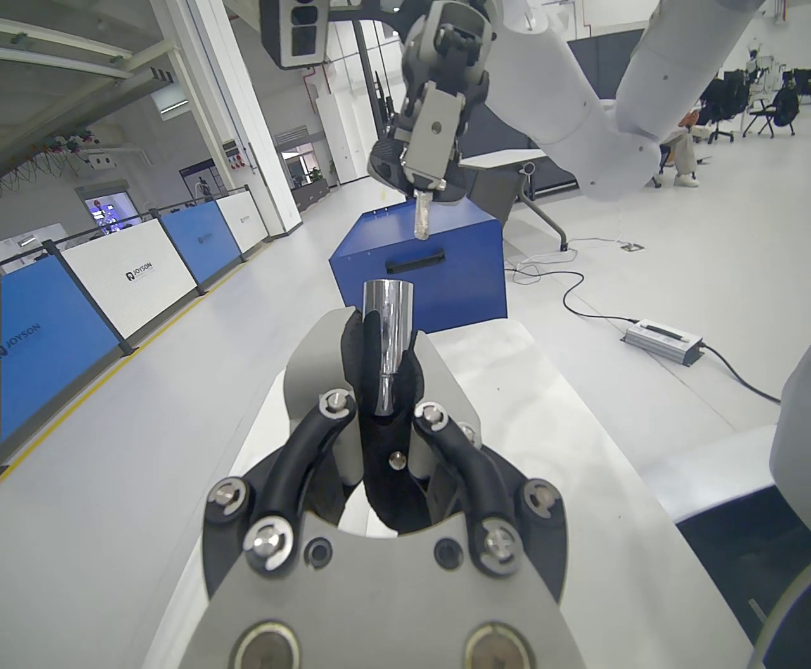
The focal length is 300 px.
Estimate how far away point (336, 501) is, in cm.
8.7
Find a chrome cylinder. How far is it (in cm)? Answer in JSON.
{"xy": [386, 336], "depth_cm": 11.1}
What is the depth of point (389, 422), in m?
0.11
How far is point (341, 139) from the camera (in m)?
6.59
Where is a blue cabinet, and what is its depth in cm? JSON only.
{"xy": [457, 265], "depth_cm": 71.5}
